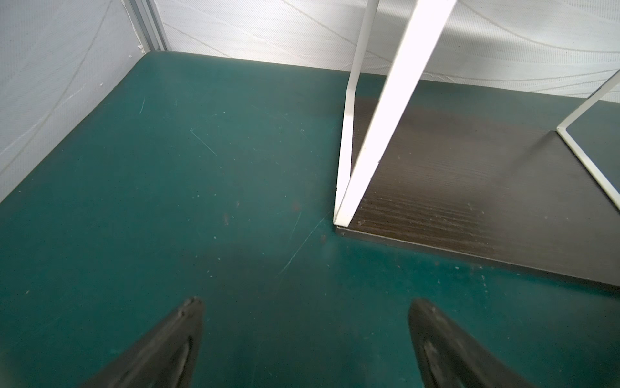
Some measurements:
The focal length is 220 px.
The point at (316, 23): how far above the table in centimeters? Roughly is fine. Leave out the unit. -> 5
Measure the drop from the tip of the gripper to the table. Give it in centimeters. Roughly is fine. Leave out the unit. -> 6
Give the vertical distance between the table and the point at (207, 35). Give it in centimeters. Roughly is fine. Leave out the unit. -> 2
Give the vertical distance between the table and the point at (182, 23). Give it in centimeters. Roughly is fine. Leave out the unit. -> 3
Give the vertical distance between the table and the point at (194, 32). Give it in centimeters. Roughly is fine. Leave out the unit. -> 2
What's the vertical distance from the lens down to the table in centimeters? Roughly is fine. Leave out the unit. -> 17
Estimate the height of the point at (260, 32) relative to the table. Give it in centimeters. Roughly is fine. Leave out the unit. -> 3
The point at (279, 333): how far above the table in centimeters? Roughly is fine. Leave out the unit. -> 0
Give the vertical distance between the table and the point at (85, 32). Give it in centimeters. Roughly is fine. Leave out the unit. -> 5
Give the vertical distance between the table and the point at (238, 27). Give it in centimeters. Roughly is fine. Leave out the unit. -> 3
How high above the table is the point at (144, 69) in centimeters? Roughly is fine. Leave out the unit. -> 0
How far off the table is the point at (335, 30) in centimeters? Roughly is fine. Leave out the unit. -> 4
